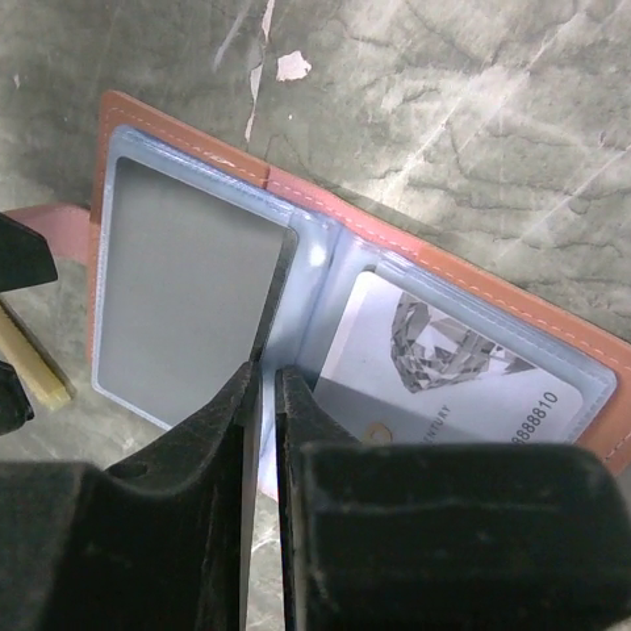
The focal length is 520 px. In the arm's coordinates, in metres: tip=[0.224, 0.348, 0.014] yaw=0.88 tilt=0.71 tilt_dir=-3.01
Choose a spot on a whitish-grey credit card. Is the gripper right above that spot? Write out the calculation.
Whitish-grey credit card: at (409, 375)
Spot straight below the gripper: (288, 362)
Error right in the image ≈ 0.039 m
Error up in the image ≈ 0.013 m (as if seen from straight overhead; perspective puts the point's pixel below the landing spot)
Image right, in the arm's axes = (cos(yaw), sin(yaw)) = (cos(0.88), sin(0.88)) = (0.637, 0.771)
Image up, in the arm's axes = (-sin(yaw), cos(yaw)) = (-0.771, 0.637)
Move = error right · image right + error up · image up = 0.039 · (0.637, 0.771) + 0.013 · (-0.771, 0.637) = (0.015, 0.038) m
Goal = tip + move = (0.224, 0.348) + (0.015, 0.038) = (0.239, 0.386) m
Length of the move = √(0.015² + 0.038²) = 0.041 m
Lined up (within 0.02 m)? 0.041 ≥ 0.02, so no
